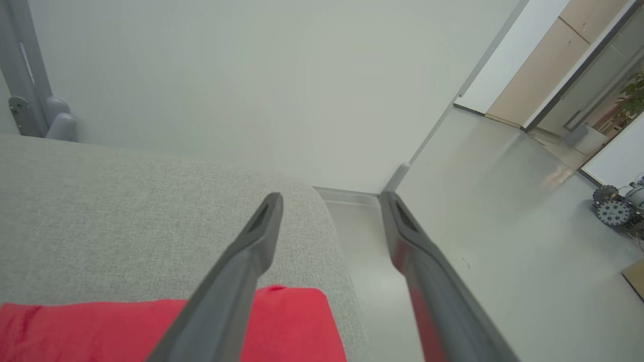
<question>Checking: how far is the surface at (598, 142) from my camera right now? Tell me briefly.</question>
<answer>Looks like 2993 millimetres.</answer>
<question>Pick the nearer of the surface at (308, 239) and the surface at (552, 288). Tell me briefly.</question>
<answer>The surface at (308, 239) is nearer.</answer>
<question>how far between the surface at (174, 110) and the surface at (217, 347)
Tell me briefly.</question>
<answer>Just about 658 millimetres.</answer>
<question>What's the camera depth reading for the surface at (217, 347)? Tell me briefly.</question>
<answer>Roughly 55 millimetres.</answer>
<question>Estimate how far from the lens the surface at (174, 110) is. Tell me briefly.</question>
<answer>It's roughly 589 millimetres from the lens.</answer>
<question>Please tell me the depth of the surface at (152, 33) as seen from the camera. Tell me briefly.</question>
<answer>Approximately 476 millimetres.</answer>
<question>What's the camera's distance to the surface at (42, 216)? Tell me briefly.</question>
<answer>Looks like 217 millimetres.</answer>
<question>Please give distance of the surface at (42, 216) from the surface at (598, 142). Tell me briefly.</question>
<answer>About 4746 millimetres.</answer>
